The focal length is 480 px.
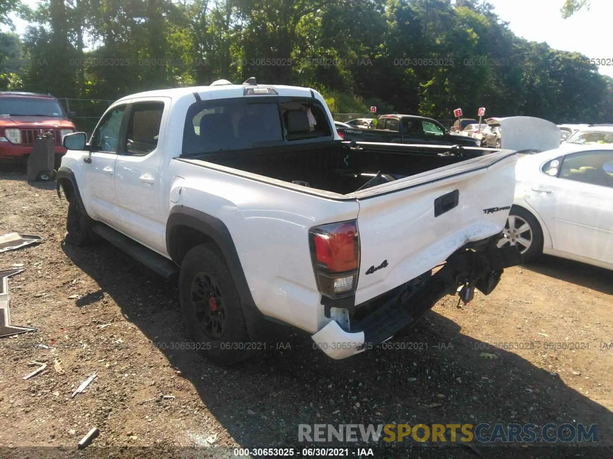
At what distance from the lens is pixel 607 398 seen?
3.26m

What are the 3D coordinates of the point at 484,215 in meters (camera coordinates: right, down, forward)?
(1.28, -0.10, 3.44)

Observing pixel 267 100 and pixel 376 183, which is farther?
pixel 267 100

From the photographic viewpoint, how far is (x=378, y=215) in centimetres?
254

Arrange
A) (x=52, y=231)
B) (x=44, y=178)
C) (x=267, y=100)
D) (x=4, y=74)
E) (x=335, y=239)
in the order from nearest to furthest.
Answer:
1. (x=335, y=239)
2. (x=267, y=100)
3. (x=52, y=231)
4. (x=44, y=178)
5. (x=4, y=74)

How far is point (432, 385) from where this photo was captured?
131 inches

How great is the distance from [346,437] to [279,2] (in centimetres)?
2618

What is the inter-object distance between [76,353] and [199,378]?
3.53 feet

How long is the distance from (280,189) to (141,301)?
2.56m

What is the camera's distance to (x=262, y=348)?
10.6 ft

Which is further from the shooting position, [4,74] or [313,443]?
[4,74]

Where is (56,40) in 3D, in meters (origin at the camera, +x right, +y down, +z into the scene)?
(-9.83, -7.47, 18.83)

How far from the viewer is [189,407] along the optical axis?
308 centimetres

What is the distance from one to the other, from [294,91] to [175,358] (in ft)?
8.65

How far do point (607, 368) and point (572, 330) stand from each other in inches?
23.1

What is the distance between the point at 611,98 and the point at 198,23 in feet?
216

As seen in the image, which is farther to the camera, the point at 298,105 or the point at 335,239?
the point at 298,105

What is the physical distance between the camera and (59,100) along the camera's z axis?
17.9 metres

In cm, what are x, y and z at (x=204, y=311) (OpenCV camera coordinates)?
(-75, 60, 349)

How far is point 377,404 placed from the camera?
10.2 ft

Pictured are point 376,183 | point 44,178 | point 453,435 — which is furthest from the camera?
point 44,178

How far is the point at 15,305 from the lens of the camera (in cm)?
445

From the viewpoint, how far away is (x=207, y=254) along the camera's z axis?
10.7ft
